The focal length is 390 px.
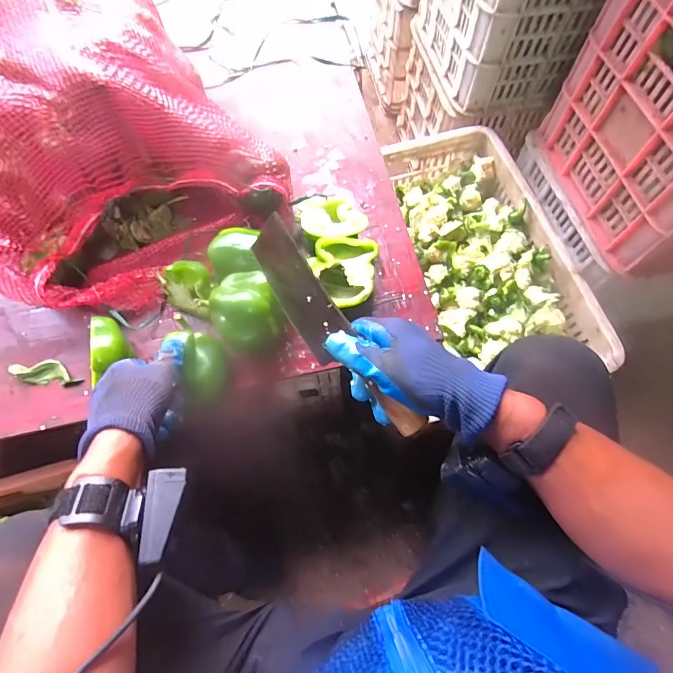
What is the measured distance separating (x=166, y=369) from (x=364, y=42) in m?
1.127

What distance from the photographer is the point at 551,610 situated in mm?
312

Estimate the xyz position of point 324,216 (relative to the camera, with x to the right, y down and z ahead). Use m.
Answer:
(-0.016, -0.167, 0.539)

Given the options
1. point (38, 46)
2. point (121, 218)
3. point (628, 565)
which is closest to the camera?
point (628, 565)

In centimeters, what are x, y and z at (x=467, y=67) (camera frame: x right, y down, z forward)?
(22.7, -46.5, 66.9)

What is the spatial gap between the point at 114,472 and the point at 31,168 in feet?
1.227

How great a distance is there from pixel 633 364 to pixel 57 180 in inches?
44.87

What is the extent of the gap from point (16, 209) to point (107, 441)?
33.1cm

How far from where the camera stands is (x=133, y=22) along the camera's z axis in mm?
485

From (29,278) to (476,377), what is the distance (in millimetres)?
521

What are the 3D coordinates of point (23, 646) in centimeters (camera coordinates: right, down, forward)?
(-18.4, 18.3, 22.8)

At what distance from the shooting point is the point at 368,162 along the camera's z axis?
61.8 centimetres

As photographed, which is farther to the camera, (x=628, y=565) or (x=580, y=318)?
(x=580, y=318)

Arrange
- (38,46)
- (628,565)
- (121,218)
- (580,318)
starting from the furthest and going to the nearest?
(580,318), (121,218), (38,46), (628,565)

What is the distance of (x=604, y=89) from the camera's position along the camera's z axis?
0.539 meters

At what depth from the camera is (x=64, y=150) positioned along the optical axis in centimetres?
44.5

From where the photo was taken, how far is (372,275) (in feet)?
1.632

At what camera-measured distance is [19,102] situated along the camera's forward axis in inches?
16.62

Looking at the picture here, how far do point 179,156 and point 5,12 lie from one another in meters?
0.229

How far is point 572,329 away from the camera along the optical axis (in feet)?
2.044

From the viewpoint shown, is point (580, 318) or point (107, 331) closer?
point (107, 331)

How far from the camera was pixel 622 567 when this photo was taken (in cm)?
29.2

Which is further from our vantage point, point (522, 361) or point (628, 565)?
point (522, 361)
